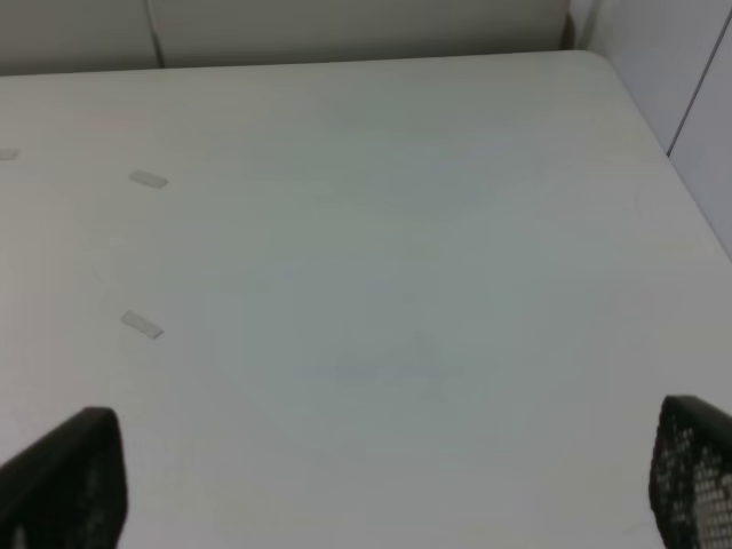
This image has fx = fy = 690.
Can you tell how far pixel (x=368, y=318) is from the camera?
Answer:
about 480 mm
I want to know how far pixel (x=641, y=468) is from the camera.
Answer:
about 410 mm
which is nearer, pixel (x=474, y=120) or pixel (x=695, y=396)
Answer:
pixel (x=695, y=396)
Depth-wise, which is further back, pixel (x=281, y=435) or pixel (x=212, y=261)?
Answer:
pixel (x=212, y=261)
How far away from the viewer does pixel (x=18, y=383) sit?
Answer:
about 437 mm
Kindly provide the distance between pixel (x=281, y=435) and pixel (x=212, y=261).
Answer:
about 155 mm
